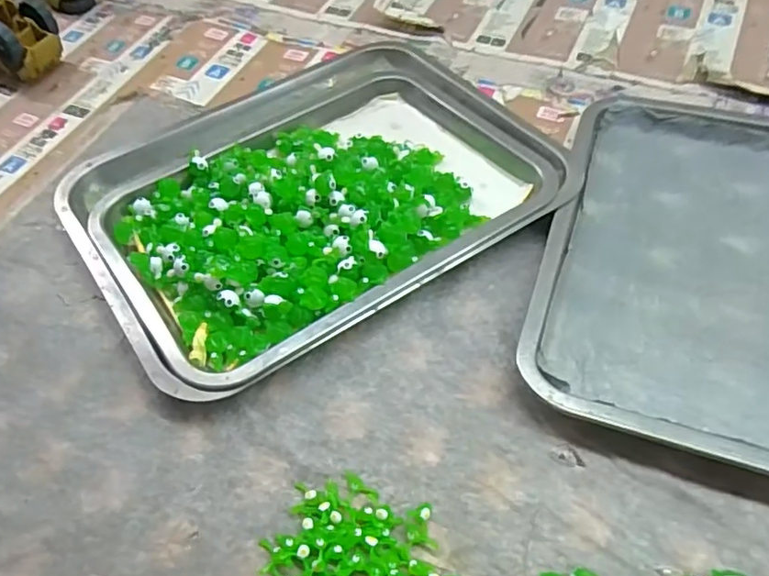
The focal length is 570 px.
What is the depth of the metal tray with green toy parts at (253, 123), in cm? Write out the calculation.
Edge pixels: (148, 378), (558, 145)
Actual size ≈ 36.9 cm
Apparent size = sqrt((558 - 148)^2 + (378 - 145)^2) = 472 px
Distance from the camera = focal length * actual size / apparent size = 570 * 36.9 / 472 = 44.6 cm
